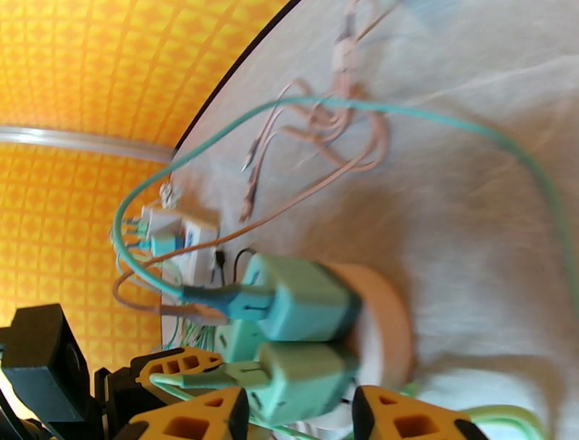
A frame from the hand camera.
Question: From where this photo was taken, how far away is the side plug @ (307,376)?
Answer: 120 mm.

Question: From where this photo was taken, how far away is point (321,242)?
Answer: 218 mm.

Question: From where this photo was taken, how far away is point (304,227)?
Answer: 236 mm.

Question: From where this photo was taken, how far away is point (460,210)?
Answer: 133 mm.

Question: From where this photo was taken, how far away is point (350,341)?
Answer: 143 mm.

Question: From where this photo was taken, how far away is point (453,370)?
Answer: 124 mm.

